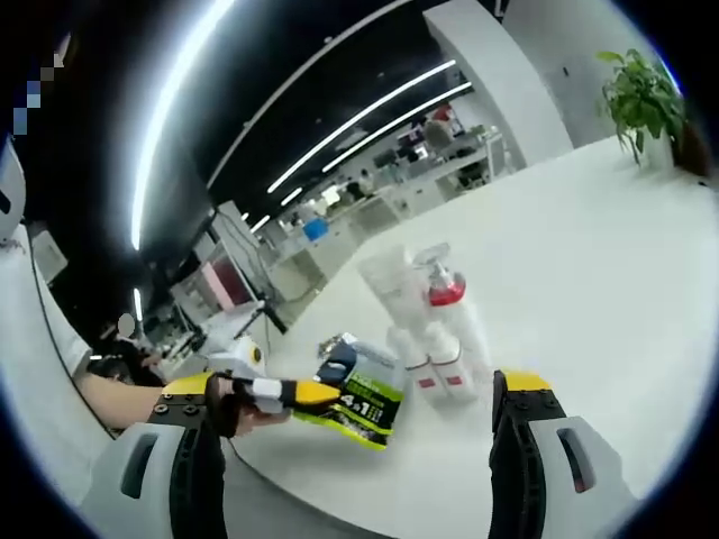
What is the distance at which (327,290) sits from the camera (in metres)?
0.936

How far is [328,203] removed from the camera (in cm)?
502.6

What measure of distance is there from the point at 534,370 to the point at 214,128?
3.499 metres

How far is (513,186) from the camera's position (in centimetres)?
70.9

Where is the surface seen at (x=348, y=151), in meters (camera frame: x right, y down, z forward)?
(-0.136, -2.500, 4.526)

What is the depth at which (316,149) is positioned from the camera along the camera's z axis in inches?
169.50

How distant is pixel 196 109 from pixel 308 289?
10.369 feet

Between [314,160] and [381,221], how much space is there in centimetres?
322.5

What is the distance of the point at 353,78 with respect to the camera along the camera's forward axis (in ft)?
9.212

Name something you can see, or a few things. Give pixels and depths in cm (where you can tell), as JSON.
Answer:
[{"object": "green-labelled sachet", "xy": [363, 393], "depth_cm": 25.6}, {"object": "white desk", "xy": [585, 258]}]

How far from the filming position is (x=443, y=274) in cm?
21.9

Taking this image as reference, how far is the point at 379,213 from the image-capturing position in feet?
7.023

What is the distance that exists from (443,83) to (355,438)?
5.284m

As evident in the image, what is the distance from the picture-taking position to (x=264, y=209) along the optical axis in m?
4.875

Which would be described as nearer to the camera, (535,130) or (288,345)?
(288,345)

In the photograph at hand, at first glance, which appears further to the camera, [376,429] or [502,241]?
[502,241]

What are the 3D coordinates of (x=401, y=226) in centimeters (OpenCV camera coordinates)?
(23.2, -22.4, 116.8)

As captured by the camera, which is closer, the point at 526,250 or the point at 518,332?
the point at 518,332
